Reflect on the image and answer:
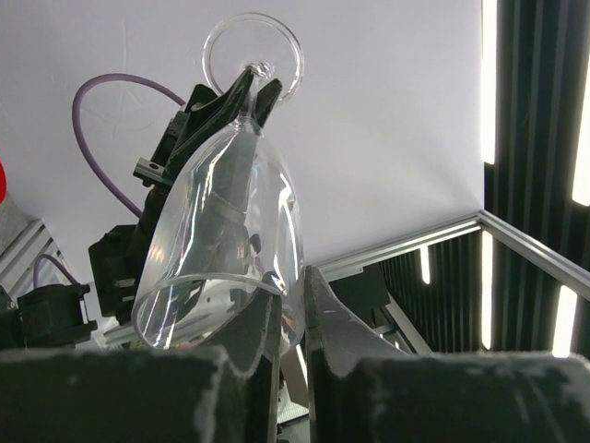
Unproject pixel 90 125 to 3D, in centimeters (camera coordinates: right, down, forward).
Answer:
(-35.9, -17.0, 70.5)

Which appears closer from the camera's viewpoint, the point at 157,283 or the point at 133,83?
the point at 157,283

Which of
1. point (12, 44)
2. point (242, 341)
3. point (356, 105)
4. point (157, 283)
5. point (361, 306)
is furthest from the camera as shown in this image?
point (361, 306)

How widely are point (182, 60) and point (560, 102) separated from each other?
193.8cm

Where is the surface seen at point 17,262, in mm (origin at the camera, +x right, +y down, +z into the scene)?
(-449, 67, 648)

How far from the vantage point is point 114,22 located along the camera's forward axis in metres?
0.65

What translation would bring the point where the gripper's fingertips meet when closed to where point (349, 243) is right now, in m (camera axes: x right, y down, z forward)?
(0.126, 0.031, 0.771)

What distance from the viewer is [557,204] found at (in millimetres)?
2091

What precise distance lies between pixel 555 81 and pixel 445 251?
196.9cm

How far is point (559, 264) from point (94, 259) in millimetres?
777

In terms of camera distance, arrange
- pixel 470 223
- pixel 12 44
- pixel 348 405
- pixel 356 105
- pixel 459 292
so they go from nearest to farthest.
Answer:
1. pixel 348 405
2. pixel 12 44
3. pixel 356 105
4. pixel 470 223
5. pixel 459 292

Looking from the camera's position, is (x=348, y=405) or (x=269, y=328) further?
(x=269, y=328)

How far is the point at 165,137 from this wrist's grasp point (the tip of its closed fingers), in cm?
19.5

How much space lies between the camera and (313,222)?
2.882ft

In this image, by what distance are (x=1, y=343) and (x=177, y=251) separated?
18.97 inches

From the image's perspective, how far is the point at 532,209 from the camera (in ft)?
7.46

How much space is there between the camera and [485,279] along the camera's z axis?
303.2cm

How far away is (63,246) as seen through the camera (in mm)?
786

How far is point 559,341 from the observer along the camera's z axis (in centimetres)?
240.4

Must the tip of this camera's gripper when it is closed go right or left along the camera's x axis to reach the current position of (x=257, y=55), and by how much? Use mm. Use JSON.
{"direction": "left", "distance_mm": 26}

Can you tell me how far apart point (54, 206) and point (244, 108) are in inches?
25.96

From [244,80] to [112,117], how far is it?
0.57 metres

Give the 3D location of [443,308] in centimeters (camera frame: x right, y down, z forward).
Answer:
(144.9, 84.7, 383.2)

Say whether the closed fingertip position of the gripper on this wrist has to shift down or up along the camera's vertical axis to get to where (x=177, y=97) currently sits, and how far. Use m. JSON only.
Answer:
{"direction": "up", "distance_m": 0.237}

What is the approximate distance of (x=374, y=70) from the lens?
0.76 meters

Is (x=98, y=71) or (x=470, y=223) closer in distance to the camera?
(x=98, y=71)

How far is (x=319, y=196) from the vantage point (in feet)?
2.79
